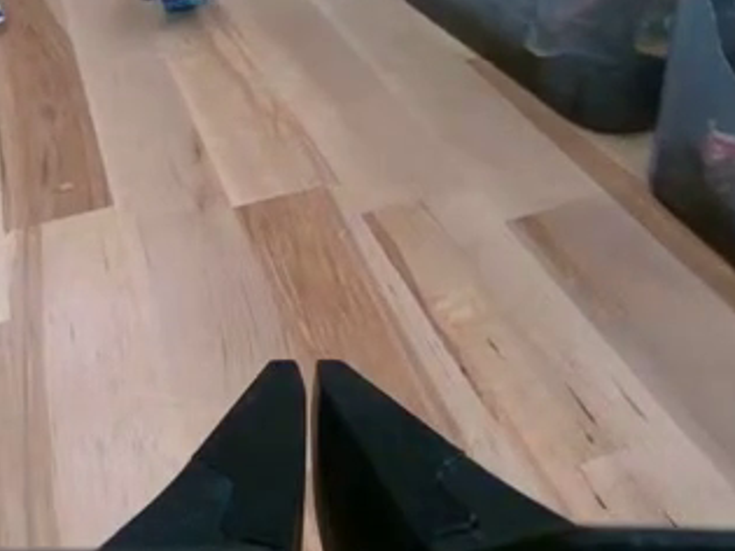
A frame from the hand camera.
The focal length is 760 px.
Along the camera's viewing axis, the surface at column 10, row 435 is 8.3 in out.
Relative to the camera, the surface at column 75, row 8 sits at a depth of 16.6 in.
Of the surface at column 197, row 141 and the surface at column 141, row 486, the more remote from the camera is the surface at column 197, row 141.
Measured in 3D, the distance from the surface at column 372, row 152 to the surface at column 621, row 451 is 6.1 in.
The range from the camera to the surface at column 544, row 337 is 9.8 in.
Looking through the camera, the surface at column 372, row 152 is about 12.6 in away.
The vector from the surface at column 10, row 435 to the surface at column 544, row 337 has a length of 6.5 in.
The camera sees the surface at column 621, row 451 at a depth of 8.7 in.
